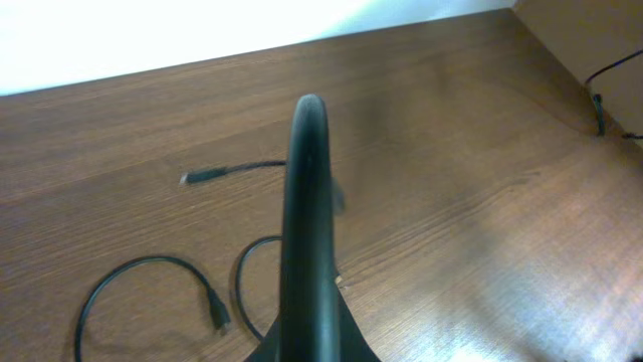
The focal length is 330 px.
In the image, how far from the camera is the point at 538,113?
728 mm

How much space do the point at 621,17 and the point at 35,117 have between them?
1147 millimetres

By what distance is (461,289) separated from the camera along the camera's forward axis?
1.557 feet

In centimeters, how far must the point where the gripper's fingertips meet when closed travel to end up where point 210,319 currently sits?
32.5

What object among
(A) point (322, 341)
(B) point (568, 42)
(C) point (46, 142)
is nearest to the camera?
(A) point (322, 341)

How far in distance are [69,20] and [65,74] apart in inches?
3.32

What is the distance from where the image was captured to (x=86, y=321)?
0.336 metres

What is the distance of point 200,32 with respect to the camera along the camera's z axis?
19.09 inches

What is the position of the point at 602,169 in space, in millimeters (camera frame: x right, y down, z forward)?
(607, -27, 700)

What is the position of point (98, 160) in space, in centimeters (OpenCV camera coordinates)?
(-28.5, -2.8, 41.3)

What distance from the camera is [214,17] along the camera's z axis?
18.72 inches

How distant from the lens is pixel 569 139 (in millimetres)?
717

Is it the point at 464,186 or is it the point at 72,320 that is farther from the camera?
the point at 464,186

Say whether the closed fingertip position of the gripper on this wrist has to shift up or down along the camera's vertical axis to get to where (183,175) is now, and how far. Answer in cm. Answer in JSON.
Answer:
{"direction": "up", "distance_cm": 4.3}

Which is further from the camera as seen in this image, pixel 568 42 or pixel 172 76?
pixel 568 42

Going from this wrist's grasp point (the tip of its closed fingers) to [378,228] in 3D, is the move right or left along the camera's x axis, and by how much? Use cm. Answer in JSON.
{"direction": "right", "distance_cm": 8.3}

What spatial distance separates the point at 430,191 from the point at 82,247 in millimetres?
486

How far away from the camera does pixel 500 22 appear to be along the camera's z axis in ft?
2.848

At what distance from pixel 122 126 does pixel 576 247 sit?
0.763 m

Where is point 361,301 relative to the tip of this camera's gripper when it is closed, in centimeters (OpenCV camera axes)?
(5.1, 12.2, 33.1)

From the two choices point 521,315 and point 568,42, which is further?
point 568,42

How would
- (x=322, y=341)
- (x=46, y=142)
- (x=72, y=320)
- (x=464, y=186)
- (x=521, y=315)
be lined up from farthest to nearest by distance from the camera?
(x=464, y=186)
(x=521, y=315)
(x=46, y=142)
(x=72, y=320)
(x=322, y=341)

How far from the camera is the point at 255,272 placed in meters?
0.406

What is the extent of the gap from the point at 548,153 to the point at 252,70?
61.4 cm

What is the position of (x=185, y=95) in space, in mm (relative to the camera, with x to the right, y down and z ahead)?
(-207, -131, 491)

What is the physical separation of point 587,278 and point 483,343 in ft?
0.850

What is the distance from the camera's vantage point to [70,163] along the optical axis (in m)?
0.402
